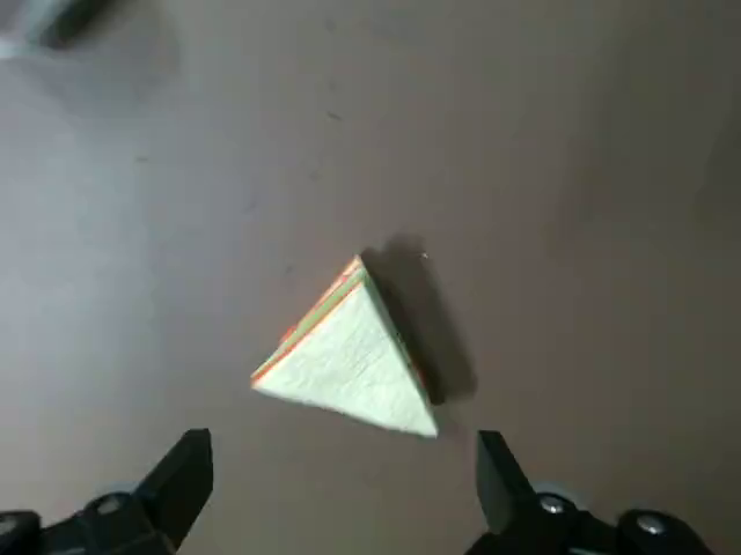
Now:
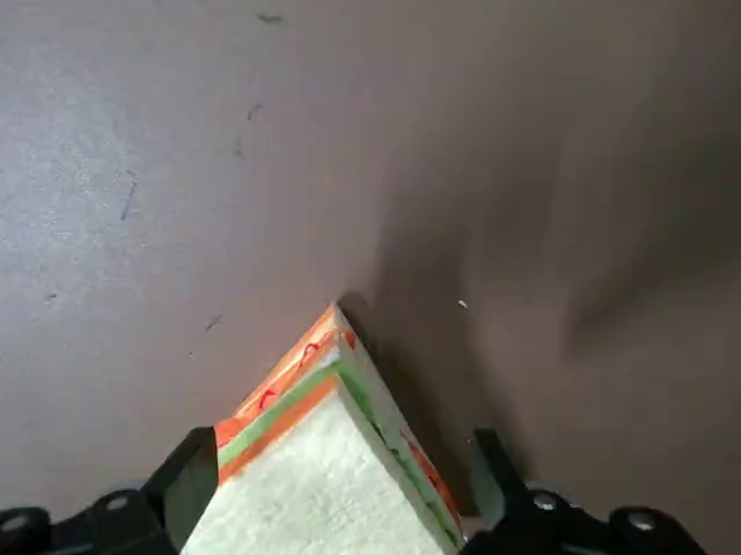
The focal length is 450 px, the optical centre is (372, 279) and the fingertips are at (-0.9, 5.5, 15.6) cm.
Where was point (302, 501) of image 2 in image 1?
[340, 353]
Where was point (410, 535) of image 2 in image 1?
[398, 378]
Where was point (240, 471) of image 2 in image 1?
[305, 338]
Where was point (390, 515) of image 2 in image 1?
[388, 363]
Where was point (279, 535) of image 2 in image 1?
[327, 378]
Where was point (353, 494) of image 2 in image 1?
[368, 347]
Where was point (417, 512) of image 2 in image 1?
[402, 362]
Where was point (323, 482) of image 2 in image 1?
[351, 340]
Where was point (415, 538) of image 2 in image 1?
[401, 380]
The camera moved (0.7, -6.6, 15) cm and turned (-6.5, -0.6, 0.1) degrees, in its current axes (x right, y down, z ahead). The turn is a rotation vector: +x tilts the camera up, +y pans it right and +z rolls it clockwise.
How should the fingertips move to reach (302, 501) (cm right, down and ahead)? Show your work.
Same point in image 1: (340, 353)
Lens distortion: small
Without the rotation = (340, 353) rotated by (6.5, 0.6, -0.1) degrees = (345, 301)
Parallax in y = 301 - 501 = -200 px
Pixels from centre = 301 - 279 = 22 px
Depth = (focal length * move down - pixels from centre * move ahead) / parallax = (450 * (-6.6) - 22 * 15) / (-200) = (-2970 - 330) / (-200) = -3300 / (-200) = 16.5 cm
Right of the camera = (x - centre x) * depth / focal length = (302 - 372) * 16.5 / 450 = -2.6 cm
Down from the camera = (y - centre y) * depth / focal length = (501 - 279) * 16.5 / 450 = 8.1 cm
From the fingertips = (right, down, depth) - fingertips = (-2.6, 8.1, 16.5) - (-0.9, 5.5, 15.6) = (-1.7, 2.6, 0.9) cm
Would the fingertips close on that exact spot? no
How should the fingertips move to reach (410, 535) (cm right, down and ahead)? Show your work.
Same point in image 1: (398, 378)
Lens distortion: small
Without the rotation = (398, 378) rotated by (6.5, 0.6, -0.1) degrees = (402, 326)
Parallax in y = 326 - 535 = -209 px
Pixels from centre = 326 - 279 = 47 px
Depth = (focal length * move down - pixels from centre * move ahead) / parallax = (450 * (-6.6) - 47 * 15) / (-209) = (-2970 - 705) / (-209) = -3675 / (-209) = 17.6 cm
Right of the camera: about 1.5 cm
Down from the camera: about 10.2 cm
From the fingertips = (right, down, depth) - fingertips = (1.5, 10.2, 17.6) - (-0.9, 5.5, 15.6) = (2.4, 4.7, 2.0) cm
Would the fingertips close on that exact spot? no
